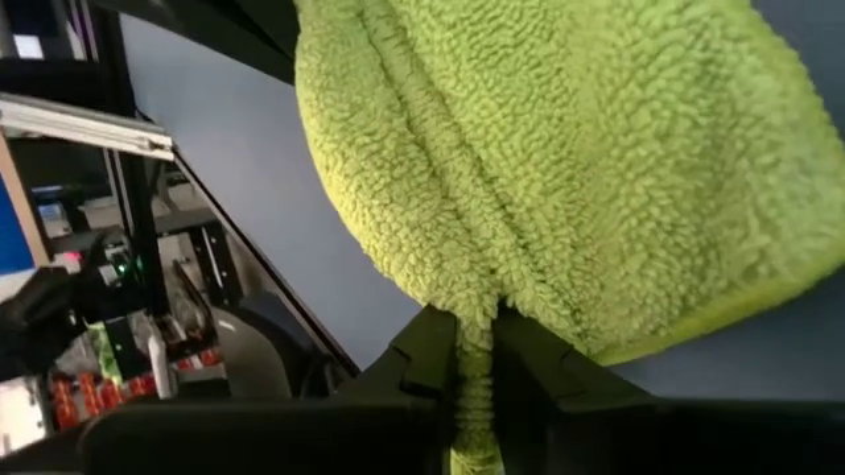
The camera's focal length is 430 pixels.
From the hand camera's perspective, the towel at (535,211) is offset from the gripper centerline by three centimetres up.
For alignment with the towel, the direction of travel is right.
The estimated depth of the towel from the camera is ten centimetres.
